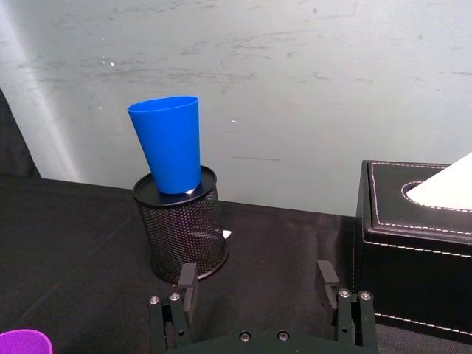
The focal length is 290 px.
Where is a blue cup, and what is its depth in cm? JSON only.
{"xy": [164, 122], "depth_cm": 23.7}
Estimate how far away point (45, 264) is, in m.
0.35
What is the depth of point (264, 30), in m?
0.56
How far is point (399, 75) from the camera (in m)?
0.51
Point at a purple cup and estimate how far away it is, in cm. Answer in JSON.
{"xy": [20, 341], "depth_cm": 17.4}
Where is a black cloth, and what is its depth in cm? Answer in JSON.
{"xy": [79, 282], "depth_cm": 31.6}
